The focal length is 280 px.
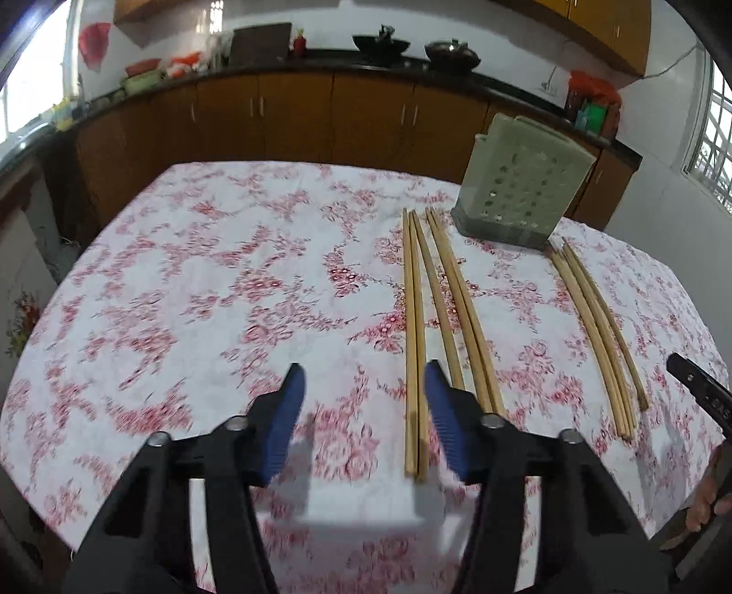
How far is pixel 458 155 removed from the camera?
1.285 m

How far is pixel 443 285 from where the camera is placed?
0.241 meters

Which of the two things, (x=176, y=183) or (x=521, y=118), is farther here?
(x=176, y=183)

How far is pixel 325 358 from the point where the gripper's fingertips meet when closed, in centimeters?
5.7

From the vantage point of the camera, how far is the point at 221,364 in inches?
6.50

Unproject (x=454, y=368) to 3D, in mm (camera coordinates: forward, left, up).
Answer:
(182, -61, -49)

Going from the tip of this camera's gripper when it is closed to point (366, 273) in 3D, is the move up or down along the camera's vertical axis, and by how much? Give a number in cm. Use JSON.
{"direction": "up", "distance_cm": 5.5}

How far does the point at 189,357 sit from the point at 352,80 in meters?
1.364

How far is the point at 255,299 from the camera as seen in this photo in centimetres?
20.5

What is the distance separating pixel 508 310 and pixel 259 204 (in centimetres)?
28.4

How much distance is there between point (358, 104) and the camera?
1.123m

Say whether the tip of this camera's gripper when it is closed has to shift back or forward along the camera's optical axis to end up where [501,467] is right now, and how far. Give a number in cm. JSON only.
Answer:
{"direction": "back", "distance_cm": 7.5}

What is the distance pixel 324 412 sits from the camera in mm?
156

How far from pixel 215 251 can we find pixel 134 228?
0.144 meters

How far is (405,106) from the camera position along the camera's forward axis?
1.118 m

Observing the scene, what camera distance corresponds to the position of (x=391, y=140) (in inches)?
49.38

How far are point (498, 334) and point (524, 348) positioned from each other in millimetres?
27

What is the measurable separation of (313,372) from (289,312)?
0.168 ft

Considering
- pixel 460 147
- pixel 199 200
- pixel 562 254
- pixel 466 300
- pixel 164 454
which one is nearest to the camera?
pixel 164 454

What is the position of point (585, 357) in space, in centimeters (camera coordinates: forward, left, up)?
(20.3, -21.0, -5.7)

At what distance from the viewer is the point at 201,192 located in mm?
307

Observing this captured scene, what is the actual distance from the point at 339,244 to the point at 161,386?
195 millimetres

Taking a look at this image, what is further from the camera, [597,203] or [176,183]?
[597,203]

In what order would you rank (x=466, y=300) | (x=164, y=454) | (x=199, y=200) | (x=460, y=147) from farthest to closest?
(x=460, y=147), (x=199, y=200), (x=466, y=300), (x=164, y=454)

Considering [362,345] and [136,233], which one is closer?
[362,345]

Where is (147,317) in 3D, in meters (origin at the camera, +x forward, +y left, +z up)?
(0.177, 0.174, -0.016)

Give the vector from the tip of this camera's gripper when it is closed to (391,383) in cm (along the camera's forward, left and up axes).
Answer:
(4.4, -1.7, -2.1)
